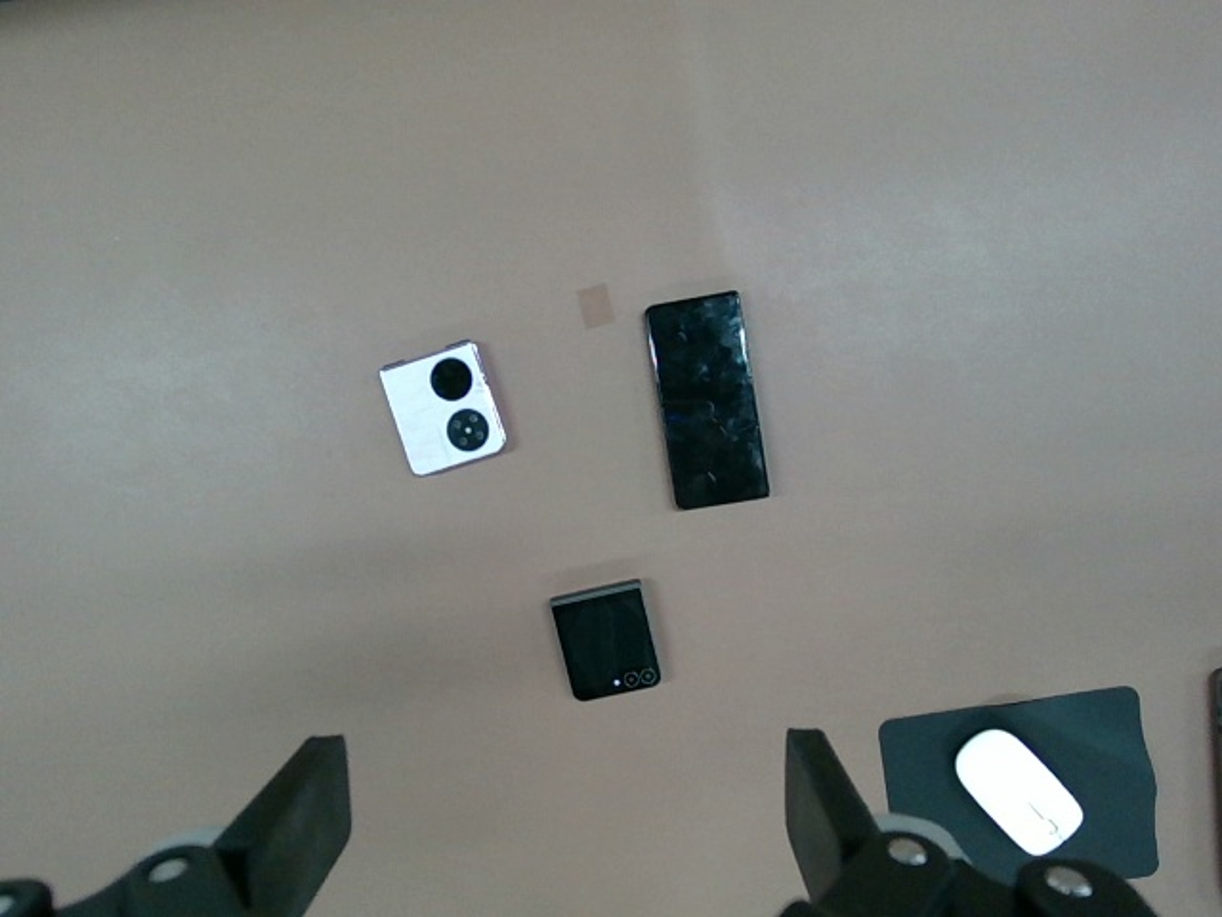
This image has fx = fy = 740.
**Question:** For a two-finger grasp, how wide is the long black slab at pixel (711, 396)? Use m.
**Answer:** 0.072 m

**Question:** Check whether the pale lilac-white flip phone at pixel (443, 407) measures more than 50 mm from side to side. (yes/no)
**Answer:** yes

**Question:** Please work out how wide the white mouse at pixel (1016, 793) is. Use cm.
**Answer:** 5.7 cm

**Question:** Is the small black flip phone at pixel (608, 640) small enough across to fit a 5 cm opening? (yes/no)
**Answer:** no

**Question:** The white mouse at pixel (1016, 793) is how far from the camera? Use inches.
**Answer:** 22.2 in

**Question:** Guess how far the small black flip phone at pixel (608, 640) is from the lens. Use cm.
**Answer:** 57.1 cm

